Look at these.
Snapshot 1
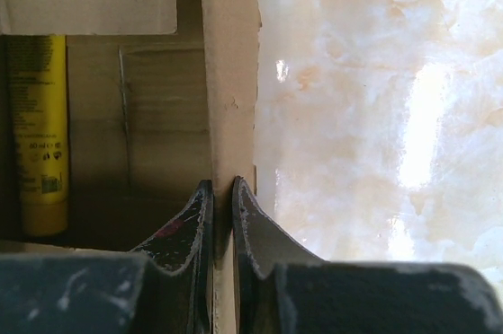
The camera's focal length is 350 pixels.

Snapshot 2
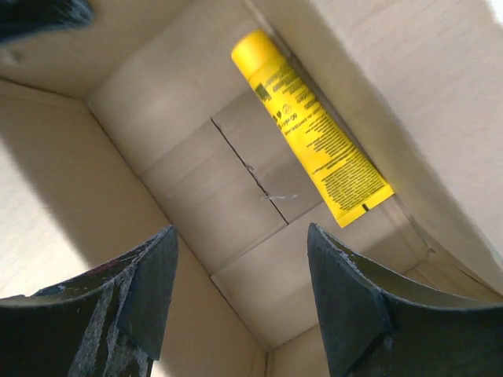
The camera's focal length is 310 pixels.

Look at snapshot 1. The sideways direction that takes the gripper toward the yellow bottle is left.
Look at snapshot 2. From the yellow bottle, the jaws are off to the left as seen in the photo.
